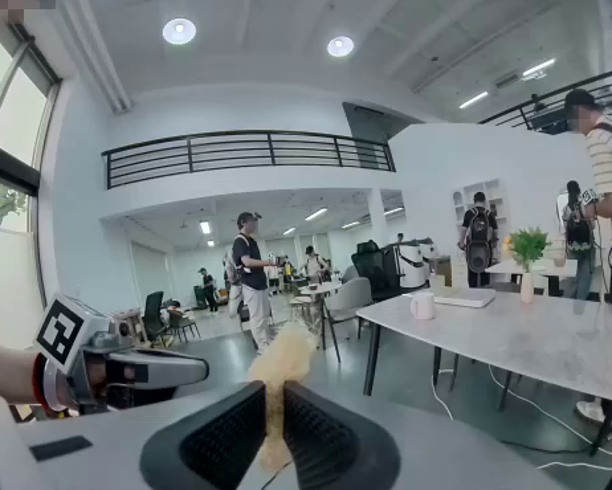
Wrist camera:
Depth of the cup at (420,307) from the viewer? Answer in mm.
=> About 693 millimetres from the camera.
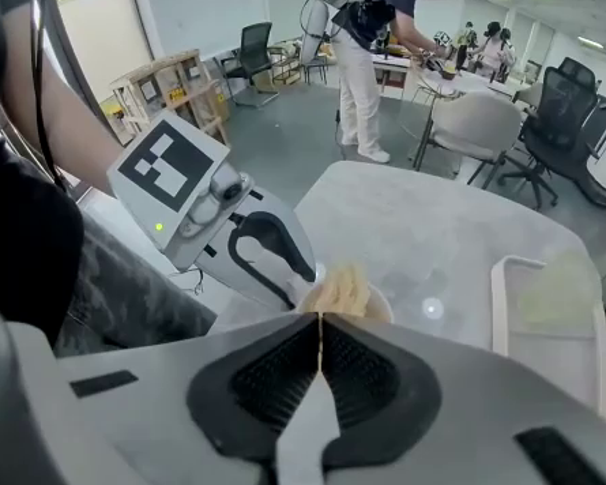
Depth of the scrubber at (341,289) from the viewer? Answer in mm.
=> About 134 millimetres from the camera.
